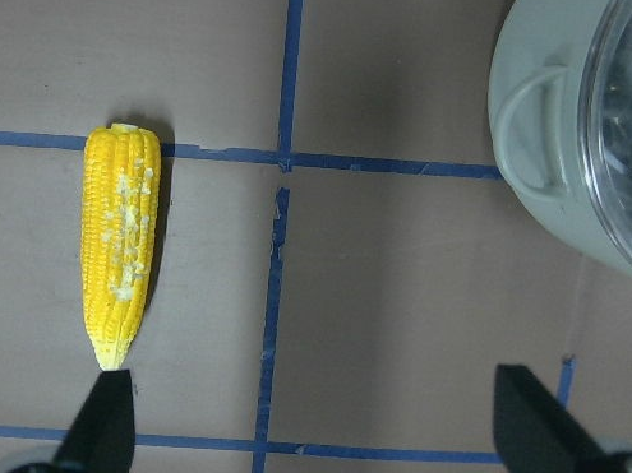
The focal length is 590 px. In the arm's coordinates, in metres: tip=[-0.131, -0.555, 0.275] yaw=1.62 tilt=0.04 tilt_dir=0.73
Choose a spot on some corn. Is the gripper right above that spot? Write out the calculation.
Corn: at (121, 154)
Spot straight below the gripper: (273, 193)
Offset right in the image ≈ -0.099 m
Offset up in the image ≈ 0.037 m
Image right, in the arm's axes = (cos(yaw), sin(yaw)) = (cos(1.62), sin(1.62)) = (-0.049, 0.999)
Image up, in the arm's axes = (-sin(yaw), cos(yaw)) = (-0.999, -0.049)
Move = offset right × image right + offset up × image up = -0.099 × (-0.049, 0.999) + 0.037 × (-0.999, -0.049) = (-0.032, -0.101) m
Target = tip + move = (-0.131, -0.555) + (-0.032, -0.101) = (-0.163, -0.656) m
Length of the move = √((-0.032)² + (-0.101)²) = 0.106 m
Lined up (within 0.02 m)? 0.106 ≥ 0.02, so no
